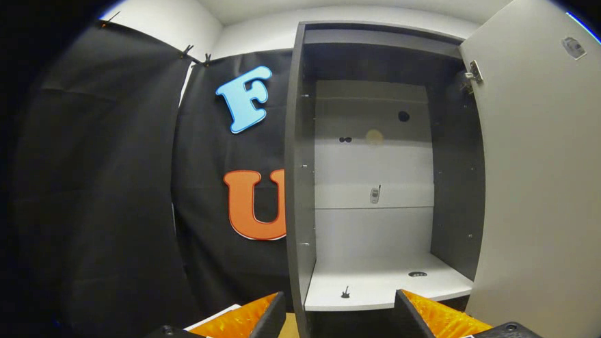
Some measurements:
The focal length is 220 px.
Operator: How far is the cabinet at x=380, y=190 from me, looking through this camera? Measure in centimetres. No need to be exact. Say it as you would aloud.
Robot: fifty-four centimetres
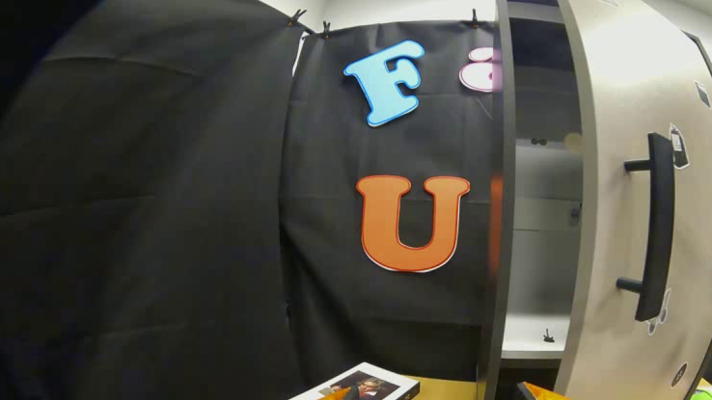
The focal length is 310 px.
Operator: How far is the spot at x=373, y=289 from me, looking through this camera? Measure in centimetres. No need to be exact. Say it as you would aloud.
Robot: eighty centimetres
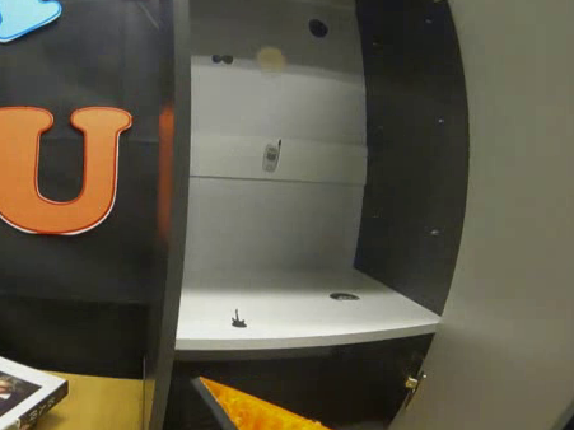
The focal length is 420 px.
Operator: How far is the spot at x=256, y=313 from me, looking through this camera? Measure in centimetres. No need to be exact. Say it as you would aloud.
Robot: forty-six centimetres
